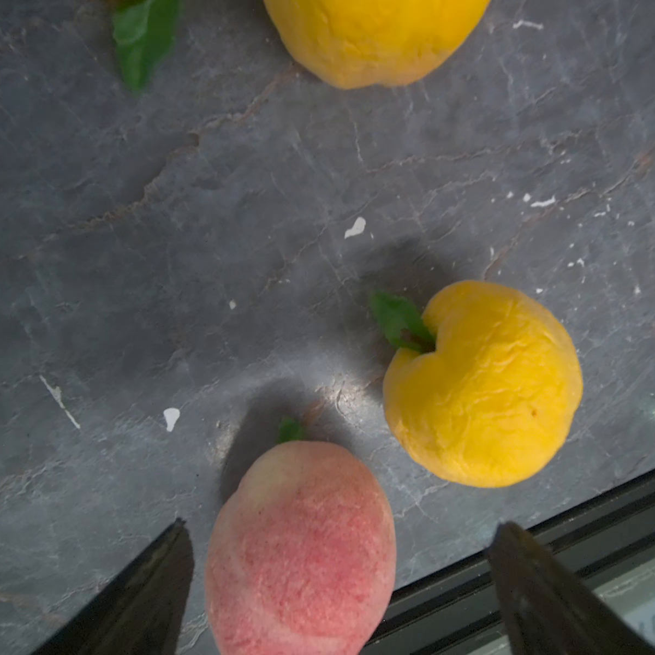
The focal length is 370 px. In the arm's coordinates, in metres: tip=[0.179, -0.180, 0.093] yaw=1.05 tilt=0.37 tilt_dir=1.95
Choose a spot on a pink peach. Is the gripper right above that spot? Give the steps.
Pink peach: at (301, 547)
Going straight down, the gripper lands at: (298, 408)
Gap right in the picture: about -0.007 m
Gap up in the picture: about -0.021 m
Picture right, in the arm's axes = (cos(yaw), sin(yaw)) = (cos(1.05), sin(1.05)) = (0.498, 0.867)
Picture up, in the arm's axes = (-sin(yaw), cos(yaw)) = (-0.867, 0.498)
Move = gap right * picture right + gap up * picture up = -0.007 * (0.498, 0.867) + (-0.021) * (-0.867, 0.498) = (0.015, -0.017) m
Goal = tip + move = (0.179, -0.180) + (0.015, -0.017) = (0.194, -0.197) m
Length of the move = sqrt(0.015^2 + (-0.017)^2) = 0.023 m
Lined up (within 0.02 m)? 0.023 >= 0.02, so no
